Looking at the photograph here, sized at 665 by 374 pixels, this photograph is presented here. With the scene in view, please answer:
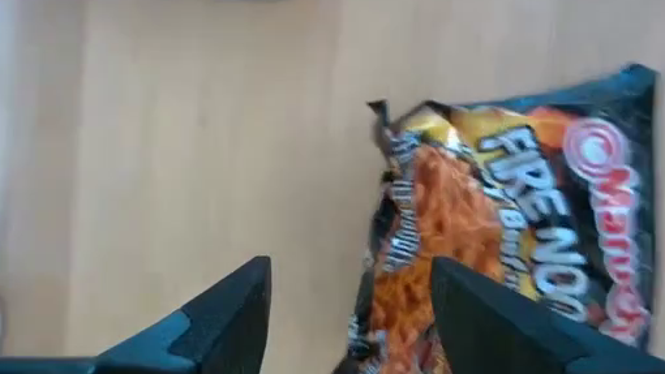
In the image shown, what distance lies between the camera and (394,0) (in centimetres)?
19.3

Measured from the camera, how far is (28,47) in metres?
0.225

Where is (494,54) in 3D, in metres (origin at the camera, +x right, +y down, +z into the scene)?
(0.070, -0.057, 0.187)

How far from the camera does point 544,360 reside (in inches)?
2.46

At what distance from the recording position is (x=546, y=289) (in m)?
0.143

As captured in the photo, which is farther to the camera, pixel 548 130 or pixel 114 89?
pixel 114 89

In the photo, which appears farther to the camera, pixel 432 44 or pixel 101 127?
pixel 101 127

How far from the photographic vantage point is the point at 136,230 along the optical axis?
0.708 ft

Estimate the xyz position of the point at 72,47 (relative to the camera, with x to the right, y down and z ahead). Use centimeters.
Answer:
(-14.0, -7.5, 22.1)

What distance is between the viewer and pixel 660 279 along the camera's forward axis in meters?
0.179

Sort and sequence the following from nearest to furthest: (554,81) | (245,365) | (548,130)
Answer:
(245,365) → (548,130) → (554,81)

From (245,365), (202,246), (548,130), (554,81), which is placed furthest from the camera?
(202,246)

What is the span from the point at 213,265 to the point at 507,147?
145mm

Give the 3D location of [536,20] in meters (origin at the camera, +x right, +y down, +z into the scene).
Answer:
(0.086, -0.071, 0.184)

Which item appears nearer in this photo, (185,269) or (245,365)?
(245,365)

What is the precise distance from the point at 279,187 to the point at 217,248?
0.148 feet

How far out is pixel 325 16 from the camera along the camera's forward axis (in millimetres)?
199

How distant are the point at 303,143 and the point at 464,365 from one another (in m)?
0.134

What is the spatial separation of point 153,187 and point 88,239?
4.9 centimetres

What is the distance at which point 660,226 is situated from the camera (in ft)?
0.586

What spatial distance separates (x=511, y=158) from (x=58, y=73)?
23.0cm

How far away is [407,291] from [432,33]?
11.5 cm

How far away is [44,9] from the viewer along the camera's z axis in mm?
223
